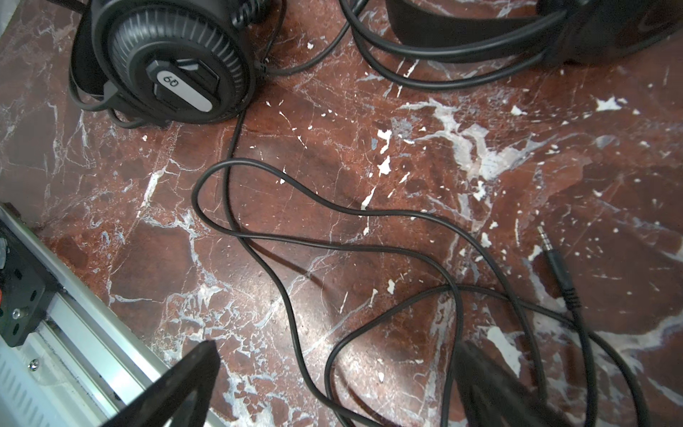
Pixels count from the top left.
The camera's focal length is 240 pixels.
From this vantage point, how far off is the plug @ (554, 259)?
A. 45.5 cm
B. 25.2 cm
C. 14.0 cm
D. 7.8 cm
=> C. 14.0 cm
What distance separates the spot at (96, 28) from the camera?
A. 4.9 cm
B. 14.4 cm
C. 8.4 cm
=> B. 14.4 cm
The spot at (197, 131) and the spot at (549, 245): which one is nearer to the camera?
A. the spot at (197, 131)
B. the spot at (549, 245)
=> B. the spot at (549, 245)
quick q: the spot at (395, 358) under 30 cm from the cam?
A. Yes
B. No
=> A. Yes
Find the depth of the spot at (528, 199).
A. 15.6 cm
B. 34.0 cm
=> A. 15.6 cm
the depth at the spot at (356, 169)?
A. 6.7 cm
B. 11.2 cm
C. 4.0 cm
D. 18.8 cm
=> D. 18.8 cm
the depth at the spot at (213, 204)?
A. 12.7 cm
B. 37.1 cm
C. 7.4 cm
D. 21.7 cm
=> D. 21.7 cm
